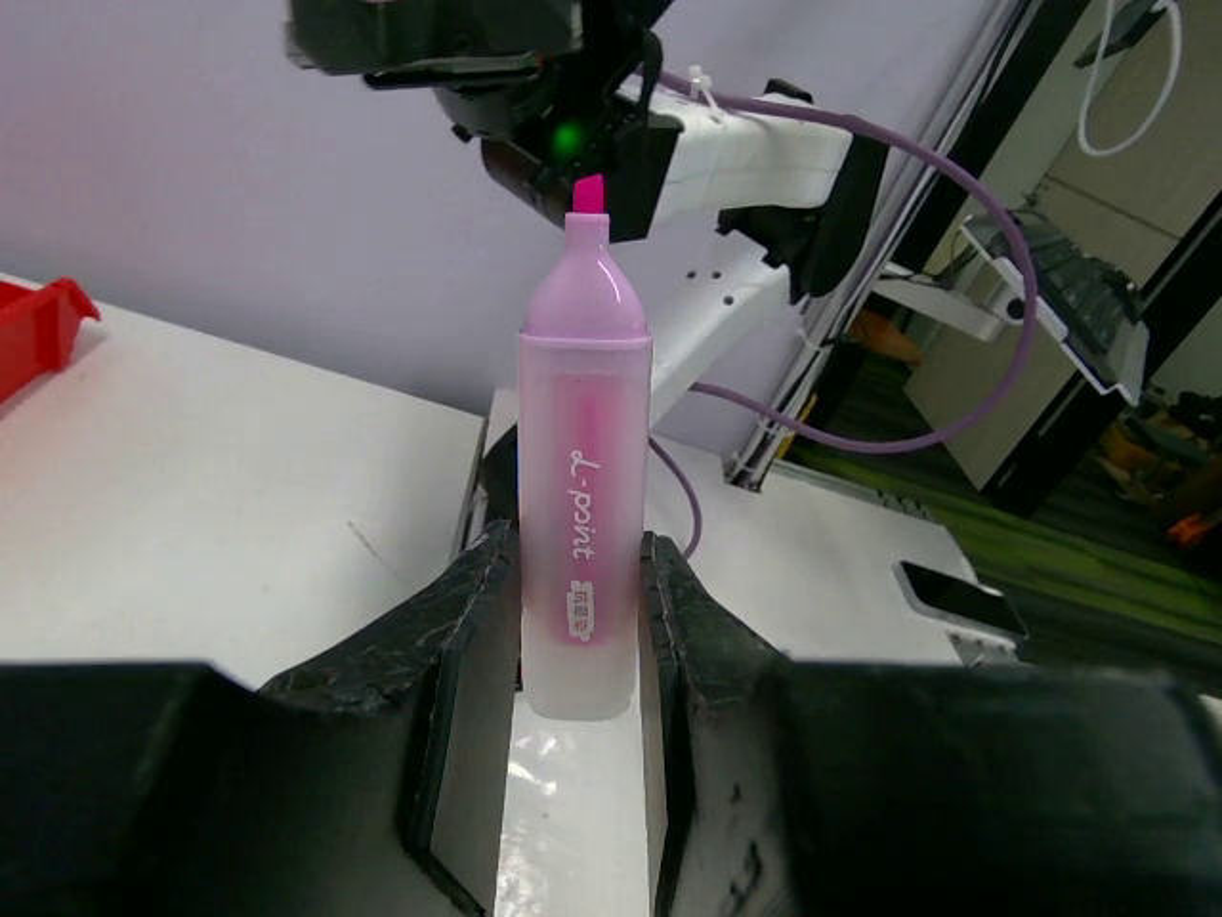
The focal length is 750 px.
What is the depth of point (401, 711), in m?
0.063
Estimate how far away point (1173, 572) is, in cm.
334.3
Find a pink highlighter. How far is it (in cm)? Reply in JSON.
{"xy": [583, 342], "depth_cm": 12.2}
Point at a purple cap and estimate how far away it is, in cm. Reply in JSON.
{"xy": [587, 199], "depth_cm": 12.3}
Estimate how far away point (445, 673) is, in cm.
8.0
